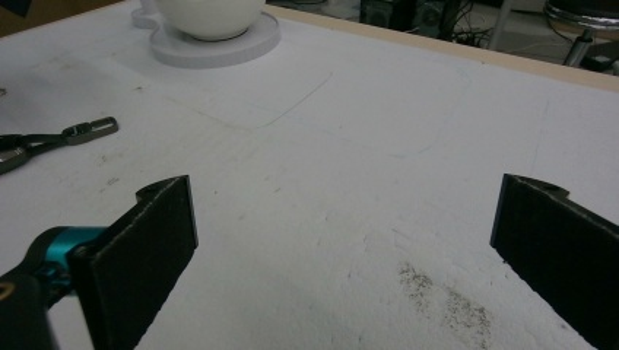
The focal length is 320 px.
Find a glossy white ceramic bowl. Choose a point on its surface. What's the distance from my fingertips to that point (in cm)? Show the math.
Where the fingertips would meet: at (334, 193), depth ≈ 11.2 cm
Glossy white ceramic bowl: at (213, 19), depth ≈ 35.6 cm
Ahead = object depth - fingertip depth = 35.6 - 11.2 = 24.4 cm
Right of the fingertips ≈ -11.6 cm
Down from the fingertips ≈ -18.1 cm
Total distance = √(ahead² + right² + down²) = √(24.4² + (-11.6)² + (-18.1)²) = 32.5 cm
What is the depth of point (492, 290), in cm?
17.0
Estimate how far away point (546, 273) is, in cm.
7.5
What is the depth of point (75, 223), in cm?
21.3
